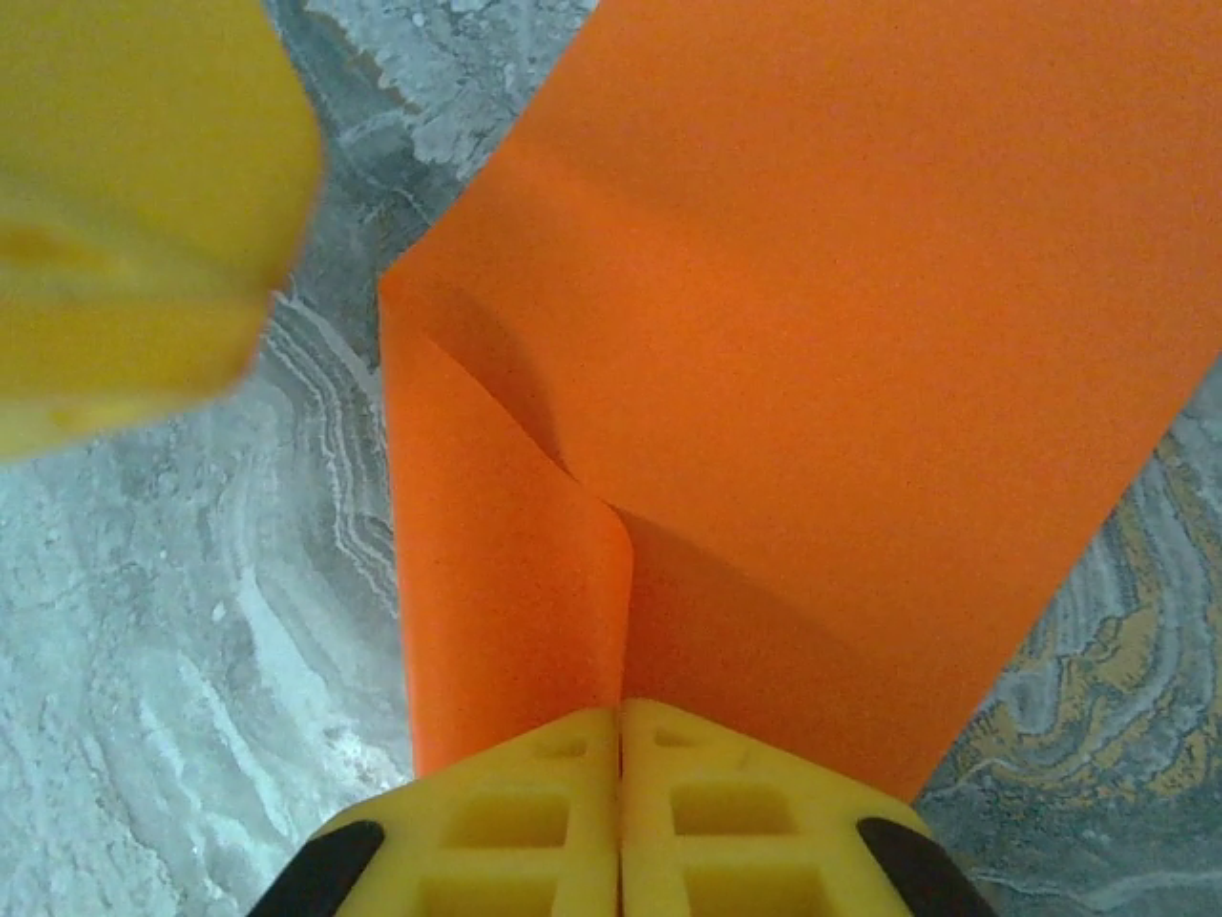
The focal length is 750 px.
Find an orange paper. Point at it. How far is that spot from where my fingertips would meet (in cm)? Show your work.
Where the fingertips would meet: at (621, 742), depth ≈ 9.3 cm
Orange paper: at (842, 285), depth ≈ 9.9 cm
Ahead = object depth - fingertip depth = 9.9 - 9.3 = 0.6 cm
Right of the fingertips ≈ 2.9 cm
Down from the fingertips ≈ -5.8 cm
Distance = √(ahead² + right² + down²) = √(0.6² + 2.9² + (-5.8)²) = 6.5 cm
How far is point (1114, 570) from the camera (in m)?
0.09
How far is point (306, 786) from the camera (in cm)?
10.7
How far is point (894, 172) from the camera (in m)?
0.10
